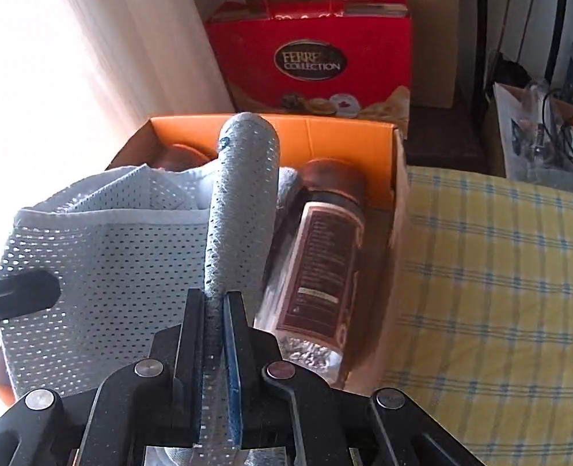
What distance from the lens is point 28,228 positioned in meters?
0.134

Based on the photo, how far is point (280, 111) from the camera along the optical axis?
0.621m

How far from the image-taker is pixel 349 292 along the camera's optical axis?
23.1cm

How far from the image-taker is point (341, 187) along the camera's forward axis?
10.30 inches

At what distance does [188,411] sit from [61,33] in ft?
1.119

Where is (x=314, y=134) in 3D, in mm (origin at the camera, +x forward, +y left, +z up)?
(275, -24, 77)

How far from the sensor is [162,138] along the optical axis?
335 millimetres

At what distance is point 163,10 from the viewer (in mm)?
348

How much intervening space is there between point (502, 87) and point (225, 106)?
0.514m

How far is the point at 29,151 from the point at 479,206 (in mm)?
469

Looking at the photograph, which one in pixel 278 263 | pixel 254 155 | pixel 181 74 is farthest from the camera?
pixel 181 74

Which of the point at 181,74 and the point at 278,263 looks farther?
the point at 181,74

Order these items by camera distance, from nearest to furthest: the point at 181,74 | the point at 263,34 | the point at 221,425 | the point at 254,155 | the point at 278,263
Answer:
the point at 221,425, the point at 254,155, the point at 278,263, the point at 181,74, the point at 263,34

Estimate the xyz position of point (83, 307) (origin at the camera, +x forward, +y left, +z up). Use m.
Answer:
(0.137, 0.089, -0.035)

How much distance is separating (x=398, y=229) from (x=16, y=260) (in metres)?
0.235

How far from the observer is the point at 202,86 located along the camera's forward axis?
44.9cm

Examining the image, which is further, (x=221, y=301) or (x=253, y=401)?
(x=221, y=301)

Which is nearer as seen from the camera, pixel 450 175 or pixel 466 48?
pixel 450 175

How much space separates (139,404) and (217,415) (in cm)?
4.6

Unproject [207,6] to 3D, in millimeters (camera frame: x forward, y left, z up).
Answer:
(500, 118, 383)

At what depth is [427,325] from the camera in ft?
0.854

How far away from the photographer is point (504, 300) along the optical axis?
0.842 feet

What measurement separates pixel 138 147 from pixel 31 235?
20.5 cm
